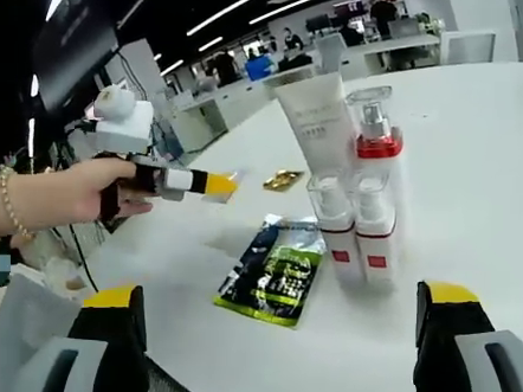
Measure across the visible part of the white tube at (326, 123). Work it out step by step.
Actual span ≈ 5.2 cm
Edges: (293, 132), (350, 117)
Apparent span = √((350 − 293)² + (132 − 117)²) = 59 px
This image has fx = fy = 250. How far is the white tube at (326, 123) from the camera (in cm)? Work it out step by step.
Distance = focal length × actual span ÷ apparent span = 250 × 5.2 ÷ 59 = 22.0 cm
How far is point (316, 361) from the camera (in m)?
0.171
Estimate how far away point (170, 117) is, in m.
3.587
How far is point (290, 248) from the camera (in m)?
0.305
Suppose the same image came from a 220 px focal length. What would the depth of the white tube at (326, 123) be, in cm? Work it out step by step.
Distance = focal length × actual span ÷ apparent span = 220 × 5.2 ÷ 59 = 19.4 cm
